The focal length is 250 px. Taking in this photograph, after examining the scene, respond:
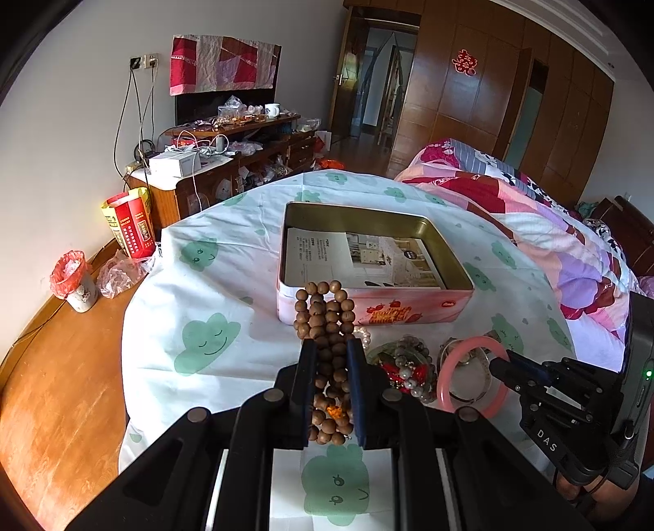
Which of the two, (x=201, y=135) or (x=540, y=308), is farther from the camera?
(x=201, y=135)

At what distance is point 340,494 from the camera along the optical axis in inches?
4.52

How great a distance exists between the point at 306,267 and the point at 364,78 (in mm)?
4479

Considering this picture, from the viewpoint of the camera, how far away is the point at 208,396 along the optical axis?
0.502 ft

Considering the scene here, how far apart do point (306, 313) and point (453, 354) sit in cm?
12.7

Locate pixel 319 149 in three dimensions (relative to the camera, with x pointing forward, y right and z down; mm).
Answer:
(2456, -111, -1429)

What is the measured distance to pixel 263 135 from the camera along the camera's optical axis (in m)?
1.504

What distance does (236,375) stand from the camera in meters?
0.170

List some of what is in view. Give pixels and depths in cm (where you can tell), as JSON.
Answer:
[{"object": "brown wooden bead string", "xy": [327, 319]}, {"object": "bin", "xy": [78, 282]}, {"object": "cluttered cabinet", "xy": [229, 155], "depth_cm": 110.3}, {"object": "open pink tin", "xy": [368, 304], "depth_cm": 22.0}]

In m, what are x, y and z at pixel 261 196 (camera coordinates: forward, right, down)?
(0.383, -0.111, -0.139)

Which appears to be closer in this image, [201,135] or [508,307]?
[508,307]

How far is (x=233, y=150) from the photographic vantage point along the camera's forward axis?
114.3cm

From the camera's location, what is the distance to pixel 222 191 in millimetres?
1206

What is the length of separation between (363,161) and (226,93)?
2.003 m

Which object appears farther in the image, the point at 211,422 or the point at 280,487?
the point at 280,487

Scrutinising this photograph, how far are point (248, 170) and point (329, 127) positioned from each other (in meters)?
1.974

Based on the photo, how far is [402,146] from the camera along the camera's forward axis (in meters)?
2.762

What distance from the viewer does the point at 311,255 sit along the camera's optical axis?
0.304 metres
